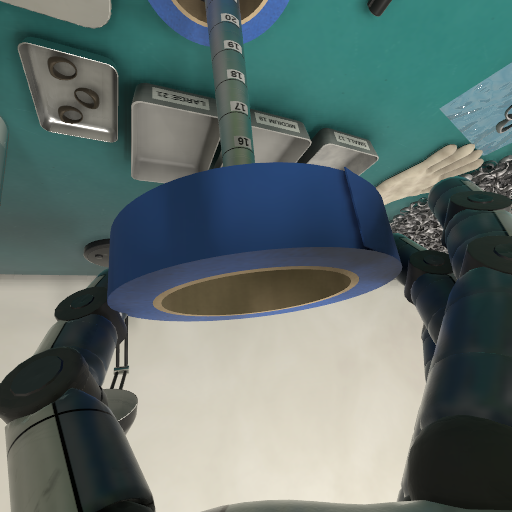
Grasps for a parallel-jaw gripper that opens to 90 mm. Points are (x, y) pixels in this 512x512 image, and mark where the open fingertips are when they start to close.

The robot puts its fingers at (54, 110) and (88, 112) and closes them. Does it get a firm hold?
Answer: Yes

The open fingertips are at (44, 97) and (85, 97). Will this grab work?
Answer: No

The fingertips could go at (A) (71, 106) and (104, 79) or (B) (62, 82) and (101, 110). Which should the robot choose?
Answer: B

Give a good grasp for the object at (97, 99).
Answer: [[61, 86], [111, 102]]

